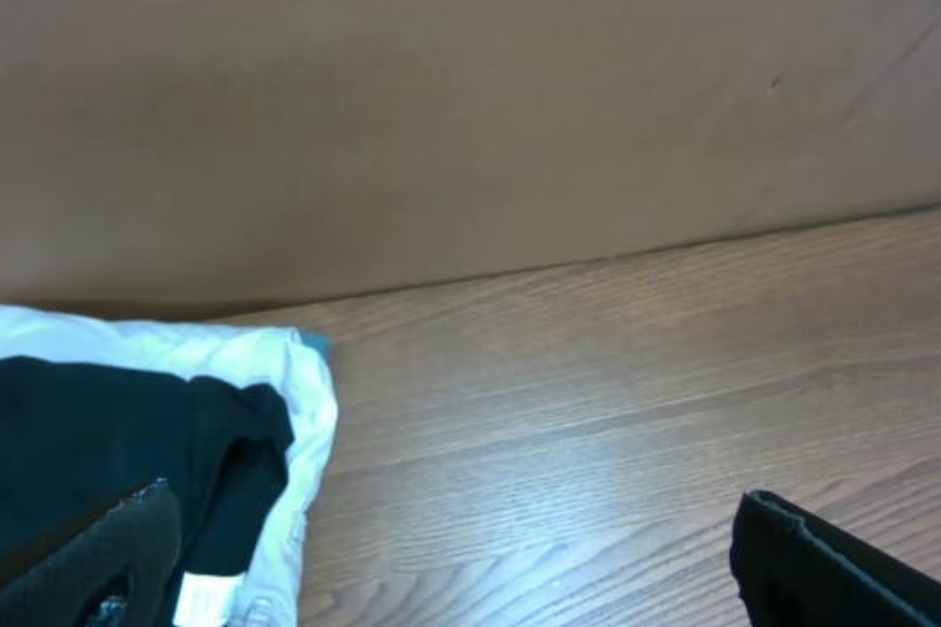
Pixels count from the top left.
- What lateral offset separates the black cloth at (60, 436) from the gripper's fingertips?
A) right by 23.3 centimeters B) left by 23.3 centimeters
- B
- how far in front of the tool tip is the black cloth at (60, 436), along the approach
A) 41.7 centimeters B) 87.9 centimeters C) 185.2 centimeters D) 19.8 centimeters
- D
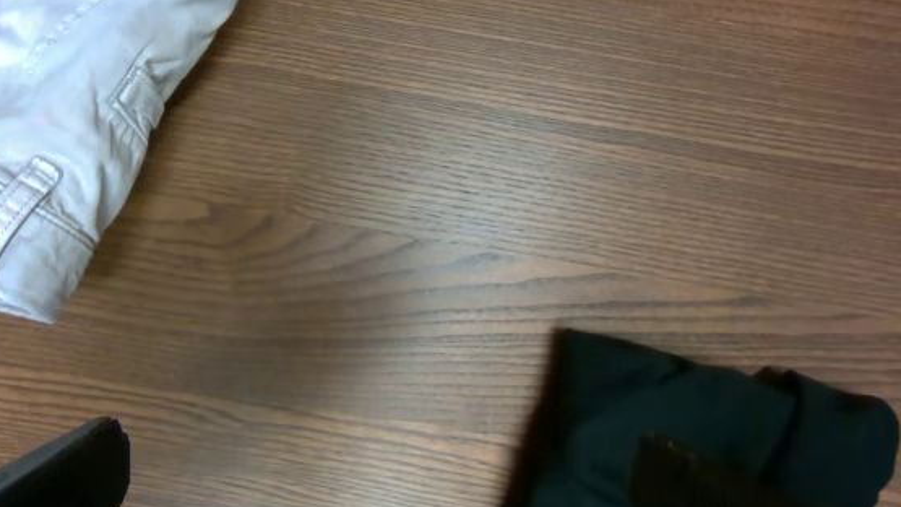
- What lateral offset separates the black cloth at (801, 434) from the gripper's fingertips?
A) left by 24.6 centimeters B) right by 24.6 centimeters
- B
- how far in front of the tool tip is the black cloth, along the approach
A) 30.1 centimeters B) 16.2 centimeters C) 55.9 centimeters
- B
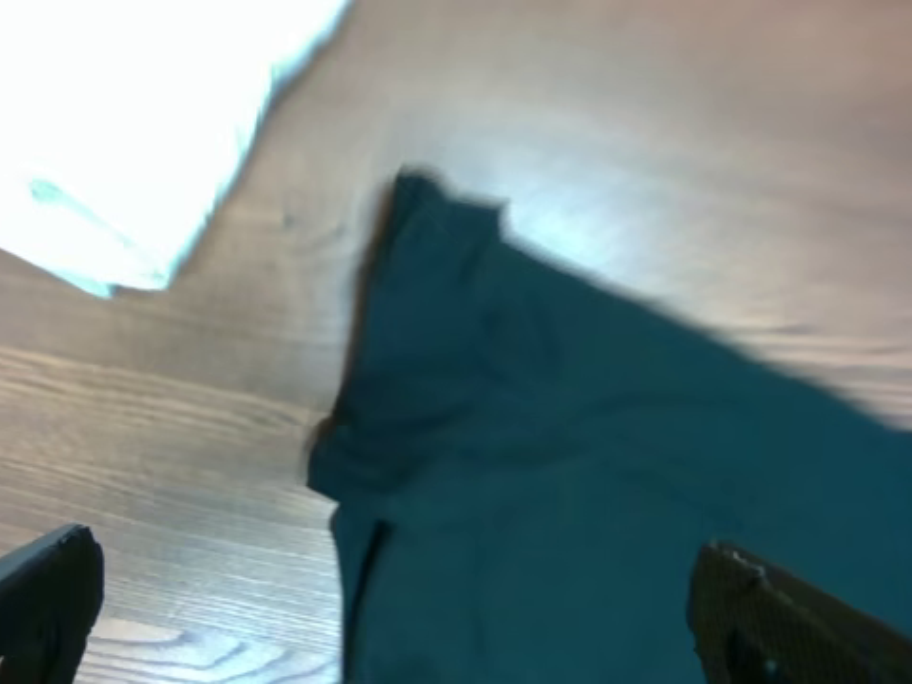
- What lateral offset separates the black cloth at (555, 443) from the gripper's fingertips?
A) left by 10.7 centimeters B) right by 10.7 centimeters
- B
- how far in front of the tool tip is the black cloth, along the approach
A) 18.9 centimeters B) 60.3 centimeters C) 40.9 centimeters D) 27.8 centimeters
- D
